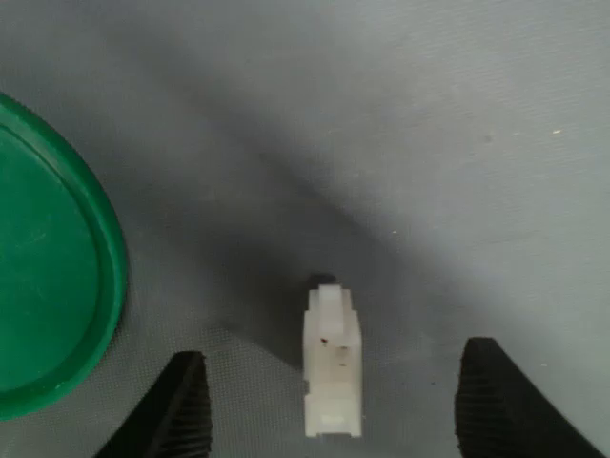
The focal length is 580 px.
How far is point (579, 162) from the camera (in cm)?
13.0
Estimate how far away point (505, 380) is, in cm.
10.1
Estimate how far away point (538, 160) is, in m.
0.130
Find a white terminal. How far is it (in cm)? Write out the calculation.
Pixel: (331, 334)
Endpoints: (332, 284), (332, 432)
Span in the image = 432 − 284 = 148 px
True span ≈ 3.2 cm
Distance from the camera = focal length × true span ÷ span in the image = 580 × 3.2 ÷ 148 = 12.5 cm
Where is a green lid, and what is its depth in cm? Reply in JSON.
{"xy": [62, 248], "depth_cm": 13.5}
